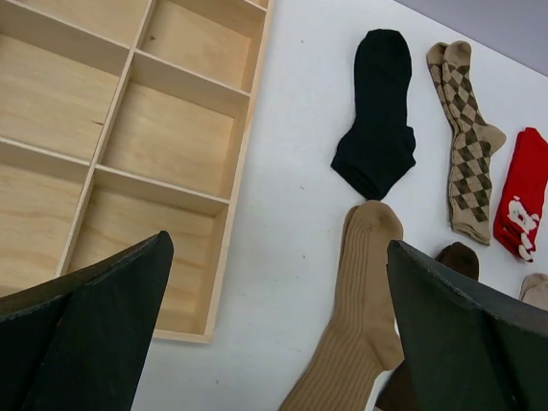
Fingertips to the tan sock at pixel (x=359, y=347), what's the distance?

Roughly 280 millimeters

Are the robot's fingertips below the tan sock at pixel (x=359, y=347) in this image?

No

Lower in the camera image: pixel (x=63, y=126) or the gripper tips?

The gripper tips

